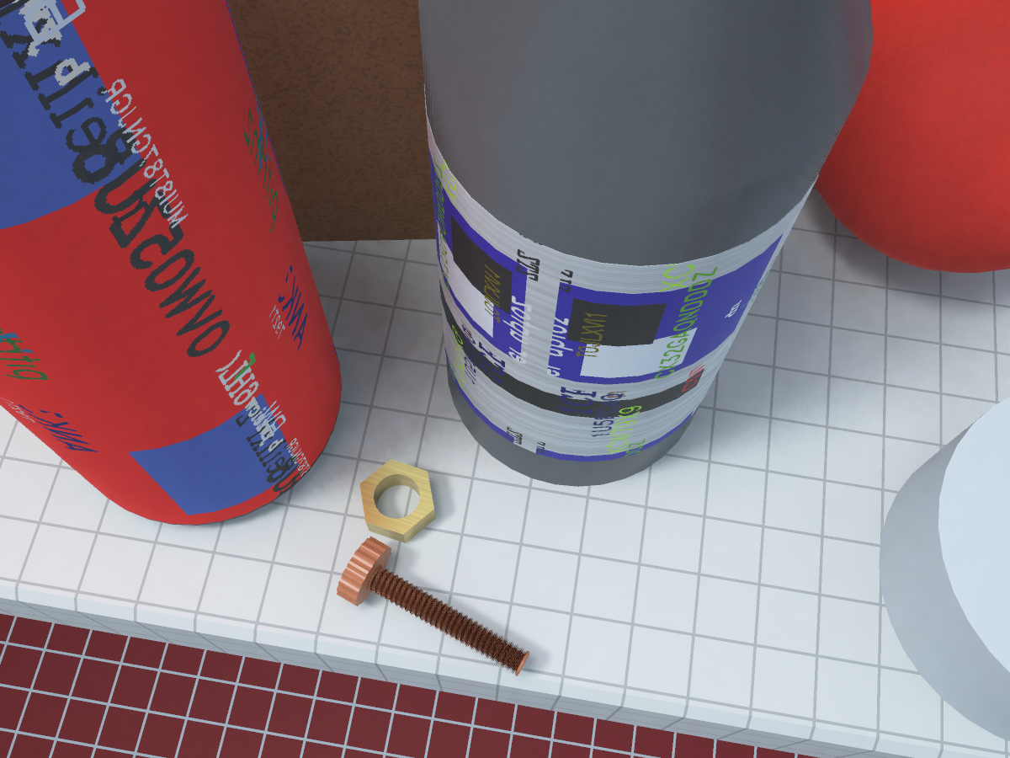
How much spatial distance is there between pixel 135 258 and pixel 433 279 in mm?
108

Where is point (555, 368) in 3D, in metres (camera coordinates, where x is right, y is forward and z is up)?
(0.007, 0.151, 0.002)

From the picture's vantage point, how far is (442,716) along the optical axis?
107.5cm

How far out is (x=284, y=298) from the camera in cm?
15.0

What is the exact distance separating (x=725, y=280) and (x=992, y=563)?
76mm

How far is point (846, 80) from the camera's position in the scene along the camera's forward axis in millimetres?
110

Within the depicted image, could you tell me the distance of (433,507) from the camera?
0.624 feet

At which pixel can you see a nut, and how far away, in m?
[390,479], 0.195 m

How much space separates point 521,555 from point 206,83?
0.11 metres

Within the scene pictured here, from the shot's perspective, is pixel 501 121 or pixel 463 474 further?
pixel 463 474

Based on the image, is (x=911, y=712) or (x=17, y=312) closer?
(x=17, y=312)

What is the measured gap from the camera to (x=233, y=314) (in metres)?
0.14

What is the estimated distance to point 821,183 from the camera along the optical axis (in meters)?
0.20

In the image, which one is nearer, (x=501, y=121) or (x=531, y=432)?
(x=501, y=121)

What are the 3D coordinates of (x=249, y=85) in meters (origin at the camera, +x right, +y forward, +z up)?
(-0.031, 0.124, 0.035)

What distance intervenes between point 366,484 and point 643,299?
8.2 cm

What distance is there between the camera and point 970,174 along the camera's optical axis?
0.18 meters

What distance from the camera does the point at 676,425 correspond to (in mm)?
185
